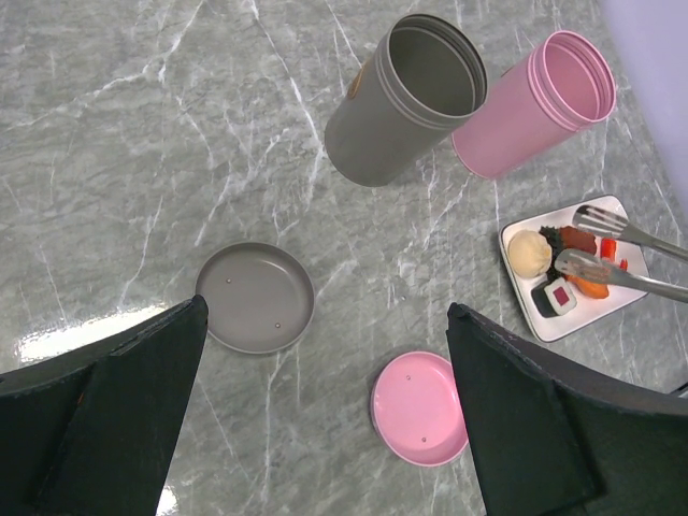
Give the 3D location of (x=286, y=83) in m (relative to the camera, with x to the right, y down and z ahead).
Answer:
(-0.065, -0.205, 0.483)

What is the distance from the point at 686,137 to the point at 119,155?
0.896m

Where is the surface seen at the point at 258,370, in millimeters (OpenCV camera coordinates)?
(-81, 105, 405)

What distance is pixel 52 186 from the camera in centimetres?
37.2

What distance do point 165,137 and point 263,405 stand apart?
282mm

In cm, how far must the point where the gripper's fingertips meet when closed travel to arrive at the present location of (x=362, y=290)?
31.6

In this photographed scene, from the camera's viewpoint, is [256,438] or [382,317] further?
[382,317]

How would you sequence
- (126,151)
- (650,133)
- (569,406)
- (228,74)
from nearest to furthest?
(569,406), (126,151), (228,74), (650,133)

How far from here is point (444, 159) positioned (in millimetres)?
547

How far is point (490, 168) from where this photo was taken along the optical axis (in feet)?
1.791

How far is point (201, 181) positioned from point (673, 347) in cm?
71.6

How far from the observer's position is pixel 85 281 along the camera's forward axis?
366mm

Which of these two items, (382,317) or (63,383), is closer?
(63,383)

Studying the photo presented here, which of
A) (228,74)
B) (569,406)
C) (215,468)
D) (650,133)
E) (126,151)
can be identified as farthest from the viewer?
(650,133)

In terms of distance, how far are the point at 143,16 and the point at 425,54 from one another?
29.6 centimetres

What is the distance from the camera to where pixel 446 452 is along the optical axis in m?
0.428

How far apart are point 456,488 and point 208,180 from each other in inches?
16.58

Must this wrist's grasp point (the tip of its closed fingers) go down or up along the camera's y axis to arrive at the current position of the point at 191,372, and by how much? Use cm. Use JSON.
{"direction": "down", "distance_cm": 1.9}

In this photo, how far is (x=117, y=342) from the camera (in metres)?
0.103

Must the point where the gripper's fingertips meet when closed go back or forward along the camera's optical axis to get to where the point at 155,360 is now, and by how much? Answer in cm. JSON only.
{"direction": "back", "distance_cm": 3.8}

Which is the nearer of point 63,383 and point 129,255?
point 63,383

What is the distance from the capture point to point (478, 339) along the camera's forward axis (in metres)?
0.114

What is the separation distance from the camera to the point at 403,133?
15.15 inches

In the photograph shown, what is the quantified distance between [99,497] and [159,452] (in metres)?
0.027

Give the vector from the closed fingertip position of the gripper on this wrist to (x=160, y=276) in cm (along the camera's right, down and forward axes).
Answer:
(-16.3, -0.3, 24.1)

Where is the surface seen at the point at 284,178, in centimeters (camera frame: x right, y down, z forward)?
(-6.3, -8.9, 45.7)

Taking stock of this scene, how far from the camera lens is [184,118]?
0.430m
